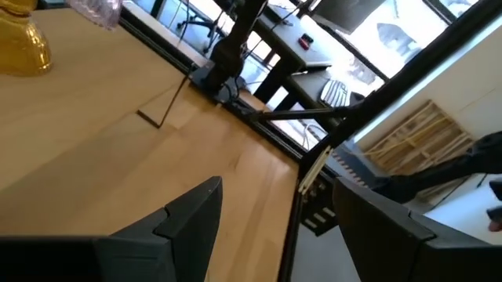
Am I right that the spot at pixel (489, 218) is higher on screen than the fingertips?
No.

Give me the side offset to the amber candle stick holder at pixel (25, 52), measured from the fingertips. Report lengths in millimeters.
That's 263 mm to the left.

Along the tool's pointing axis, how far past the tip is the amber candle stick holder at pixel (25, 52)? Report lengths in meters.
0.20 m more.

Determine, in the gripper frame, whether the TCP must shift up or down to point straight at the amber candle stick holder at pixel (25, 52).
It's up.

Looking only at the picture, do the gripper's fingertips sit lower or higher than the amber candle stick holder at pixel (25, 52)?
In the picture, the gripper's fingertips appear lower than the amber candle stick holder at pixel (25, 52).

